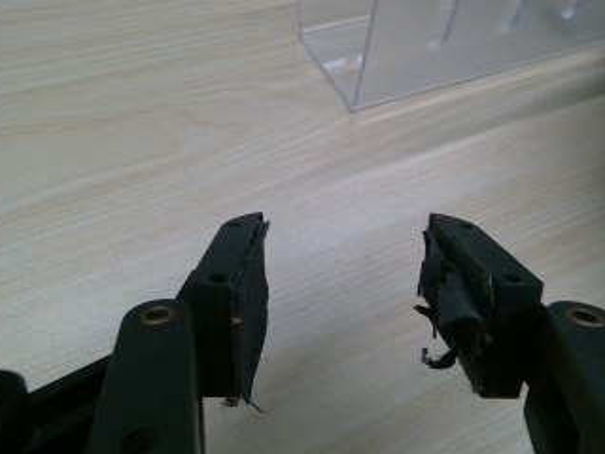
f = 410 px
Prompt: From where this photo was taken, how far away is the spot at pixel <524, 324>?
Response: The spot at pixel <524, 324> sits about 73 millimetres away.

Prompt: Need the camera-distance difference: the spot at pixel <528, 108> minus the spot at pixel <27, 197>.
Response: Roughly 49 millimetres farther from the camera.

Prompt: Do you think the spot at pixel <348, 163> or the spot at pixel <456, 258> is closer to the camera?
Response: That's the spot at pixel <456, 258>.

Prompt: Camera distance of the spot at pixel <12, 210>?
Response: Roughly 160 millimetres.

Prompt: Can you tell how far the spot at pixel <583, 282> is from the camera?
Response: It's roughly 161 millimetres from the lens.

